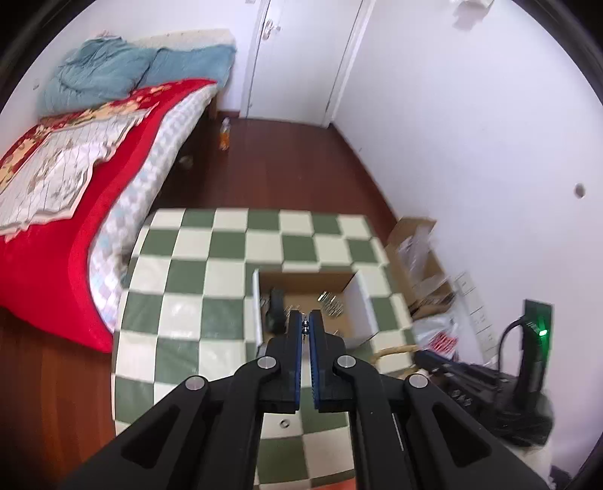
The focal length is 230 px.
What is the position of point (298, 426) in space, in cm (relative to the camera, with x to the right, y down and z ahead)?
(-0.7, 25.6, 27.8)

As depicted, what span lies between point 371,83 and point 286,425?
203.7 cm

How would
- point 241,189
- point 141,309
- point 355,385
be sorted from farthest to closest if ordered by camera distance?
point 241,189 → point 141,309 → point 355,385

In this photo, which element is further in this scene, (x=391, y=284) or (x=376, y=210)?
(x=376, y=210)

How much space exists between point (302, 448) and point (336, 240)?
0.431m

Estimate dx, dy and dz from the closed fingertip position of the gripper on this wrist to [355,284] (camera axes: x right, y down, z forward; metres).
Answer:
(0.092, 0.016, 0.267)

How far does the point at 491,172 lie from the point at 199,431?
1048 millimetres

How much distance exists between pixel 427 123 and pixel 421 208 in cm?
47.4

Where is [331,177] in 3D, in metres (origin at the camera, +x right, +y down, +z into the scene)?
(0.195, -0.545, 1.545)

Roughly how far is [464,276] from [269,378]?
1.022 m

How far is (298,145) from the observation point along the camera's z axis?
1.758 meters

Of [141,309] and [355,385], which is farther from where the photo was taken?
[141,309]

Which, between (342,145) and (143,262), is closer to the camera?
(143,262)

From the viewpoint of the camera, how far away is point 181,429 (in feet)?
0.143

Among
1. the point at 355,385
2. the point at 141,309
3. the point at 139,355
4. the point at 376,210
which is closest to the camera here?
the point at 355,385

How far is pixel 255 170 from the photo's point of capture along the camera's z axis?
4.595ft

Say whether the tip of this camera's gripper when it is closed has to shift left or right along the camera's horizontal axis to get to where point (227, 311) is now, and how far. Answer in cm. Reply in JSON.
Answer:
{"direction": "left", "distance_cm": 12.8}

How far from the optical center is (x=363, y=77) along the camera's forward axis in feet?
4.839

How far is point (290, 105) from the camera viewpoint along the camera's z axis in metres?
1.937

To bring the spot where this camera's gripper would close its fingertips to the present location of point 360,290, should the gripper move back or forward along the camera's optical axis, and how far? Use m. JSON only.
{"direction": "forward", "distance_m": 0.251}

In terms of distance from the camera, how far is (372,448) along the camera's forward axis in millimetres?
40

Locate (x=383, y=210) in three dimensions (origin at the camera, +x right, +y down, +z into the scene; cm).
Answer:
(51.5, -29.3, 140.2)

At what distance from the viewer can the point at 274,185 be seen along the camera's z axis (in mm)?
1346

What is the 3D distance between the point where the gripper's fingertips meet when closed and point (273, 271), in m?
0.233

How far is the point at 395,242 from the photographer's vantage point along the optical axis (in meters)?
1.012

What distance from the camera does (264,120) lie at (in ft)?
6.527

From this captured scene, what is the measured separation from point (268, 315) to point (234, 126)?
6.463 feet
